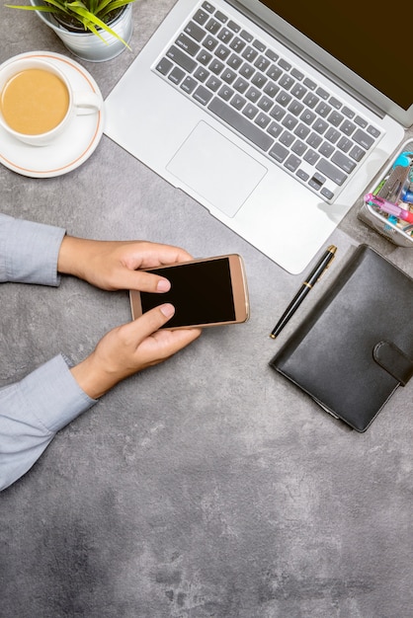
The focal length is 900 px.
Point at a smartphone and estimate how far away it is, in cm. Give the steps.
Position in the image: (200, 292)
Opposite edges: (130, 302), (246, 286)
Size in pixels = sqrt((246 - 130)^2 + (302 - 286)^2) = 117 px
Real size ≈ 13.8 cm
Distance = focal length * real size / size in pixels = 900 * 13.8 / 117 = 106.2 cm
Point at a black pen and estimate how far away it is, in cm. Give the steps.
Position in the image: (304, 289)
Opposite edges: (271, 337), (335, 247)
Size in pixels = sqrt((335 - 271)^2 + (337 - 247)^2) = 110 px
Real size ≈ 13.9 cm
Distance = focal length * real size / size in pixels = 900 * 13.9 / 110 = 113.7 cm
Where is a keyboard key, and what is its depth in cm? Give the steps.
Position in the image: (241, 124)
Opposite edges: (210, 102), (270, 146)
Size in pixels = sqrt((270 - 210)^2 + (146 - 102)^2) = 74 px
Real size ≈ 9.2 cm
Distance = focal length * real size / size in pixels = 900 * 9.2 / 74 = 111.9 cm
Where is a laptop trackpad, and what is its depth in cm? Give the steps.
Position in the image: (216, 169)
Opposite edges: (182, 144), (250, 193)
Size in pixels = sqrt((250 - 182)^2 + (193 - 144)^2) = 84 px
Real size ≈ 10.6 cm
Distance = focal length * real size / size in pixels = 900 * 10.6 / 84 = 113.6 cm
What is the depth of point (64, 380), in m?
1.118
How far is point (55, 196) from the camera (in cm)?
114.7
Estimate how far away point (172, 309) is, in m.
1.069
